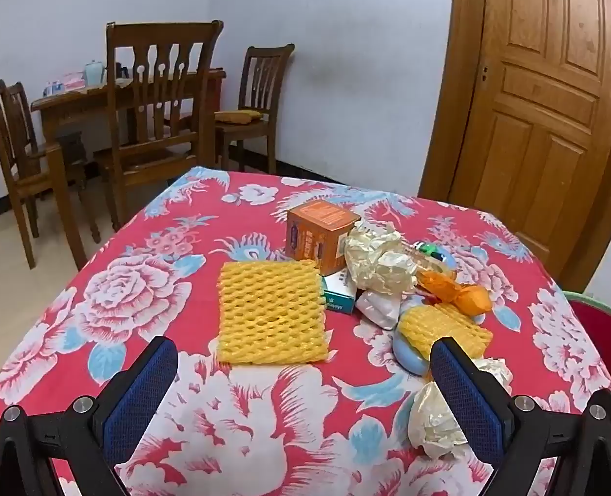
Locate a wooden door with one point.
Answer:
(552,80)

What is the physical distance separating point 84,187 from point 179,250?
3.922ft

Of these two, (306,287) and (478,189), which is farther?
(478,189)

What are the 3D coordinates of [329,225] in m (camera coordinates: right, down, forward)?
(0.019, -0.018, 0.236)

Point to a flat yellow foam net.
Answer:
(270, 311)

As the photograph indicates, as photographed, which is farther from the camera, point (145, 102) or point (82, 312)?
point (145, 102)

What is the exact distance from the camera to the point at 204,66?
35.37 inches

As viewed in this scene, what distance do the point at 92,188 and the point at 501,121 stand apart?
2652 millimetres

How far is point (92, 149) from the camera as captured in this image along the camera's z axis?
178.8 centimetres

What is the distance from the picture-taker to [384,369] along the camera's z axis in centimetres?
19.9

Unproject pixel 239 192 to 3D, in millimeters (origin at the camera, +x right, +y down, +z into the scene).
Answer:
(-96, -81, 431)

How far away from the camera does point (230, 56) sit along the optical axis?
1940 mm

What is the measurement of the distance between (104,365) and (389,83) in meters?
1.554

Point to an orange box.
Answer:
(320, 233)

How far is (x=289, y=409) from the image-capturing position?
16.8cm

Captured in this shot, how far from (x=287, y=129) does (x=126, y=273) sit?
70.31 inches

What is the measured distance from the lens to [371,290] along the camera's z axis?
0.223m

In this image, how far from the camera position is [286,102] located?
1.770m

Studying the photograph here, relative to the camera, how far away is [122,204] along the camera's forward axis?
95.4cm

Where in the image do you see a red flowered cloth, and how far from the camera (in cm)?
(264,454), 14.0 cm

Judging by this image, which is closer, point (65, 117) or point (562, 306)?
point (562, 306)

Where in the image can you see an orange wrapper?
(463,295)
